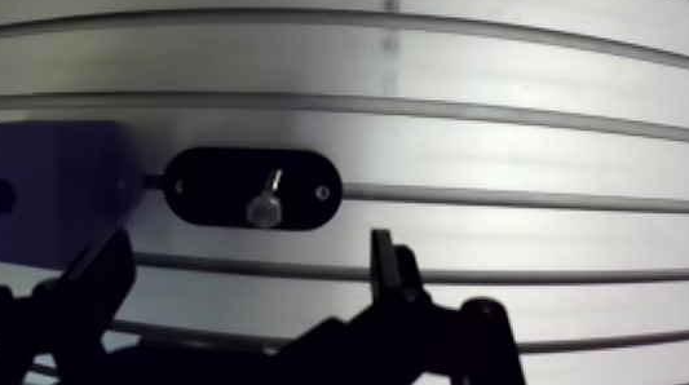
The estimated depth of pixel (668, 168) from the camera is 0.28 metres.
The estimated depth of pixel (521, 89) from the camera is 0.28 metres.
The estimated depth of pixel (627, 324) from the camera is 0.30 metres.
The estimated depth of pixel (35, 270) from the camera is 0.30 metres.
